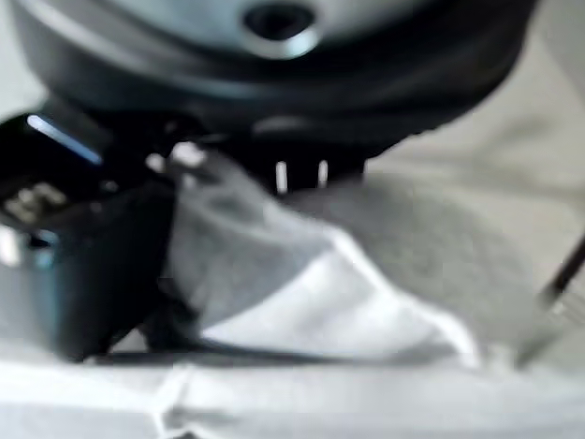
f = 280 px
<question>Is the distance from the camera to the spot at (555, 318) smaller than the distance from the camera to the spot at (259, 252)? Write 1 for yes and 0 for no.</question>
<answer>0</answer>
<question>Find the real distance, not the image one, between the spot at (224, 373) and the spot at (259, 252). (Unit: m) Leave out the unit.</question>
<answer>0.036</answer>
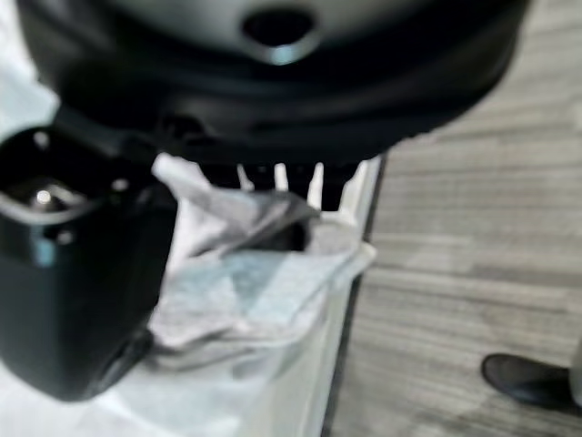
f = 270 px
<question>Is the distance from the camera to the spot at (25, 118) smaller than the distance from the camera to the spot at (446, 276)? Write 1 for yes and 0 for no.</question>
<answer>1</answer>
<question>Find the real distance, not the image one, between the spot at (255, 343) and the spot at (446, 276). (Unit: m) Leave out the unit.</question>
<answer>0.571</answer>
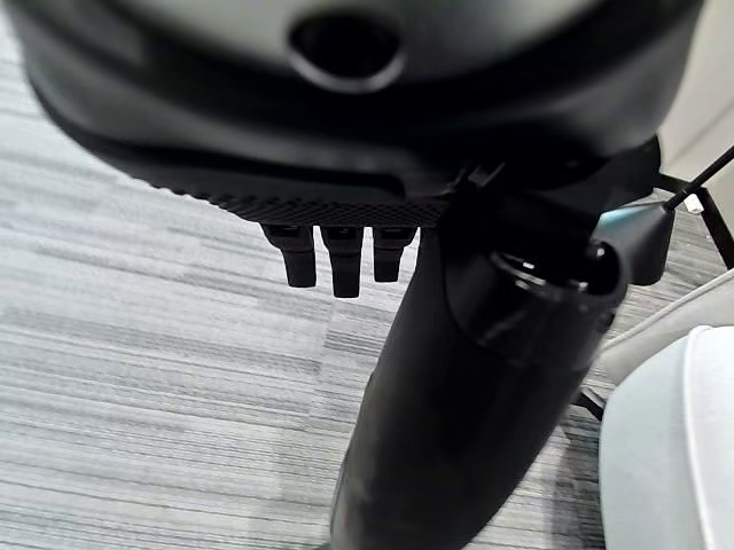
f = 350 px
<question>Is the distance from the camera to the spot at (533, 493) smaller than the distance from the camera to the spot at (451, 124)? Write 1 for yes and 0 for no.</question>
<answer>0</answer>
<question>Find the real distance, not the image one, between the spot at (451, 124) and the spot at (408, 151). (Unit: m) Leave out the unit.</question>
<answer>0.008</answer>
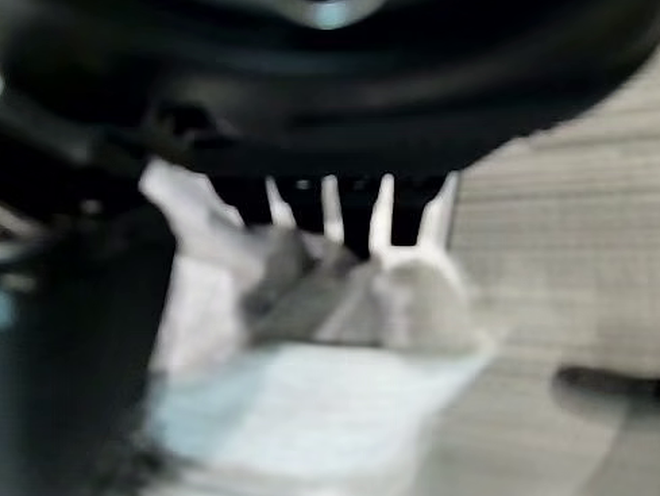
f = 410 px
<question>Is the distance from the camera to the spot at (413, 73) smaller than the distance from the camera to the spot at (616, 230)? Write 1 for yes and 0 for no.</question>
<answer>1</answer>
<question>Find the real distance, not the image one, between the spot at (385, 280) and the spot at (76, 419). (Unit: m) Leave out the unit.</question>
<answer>0.087</answer>
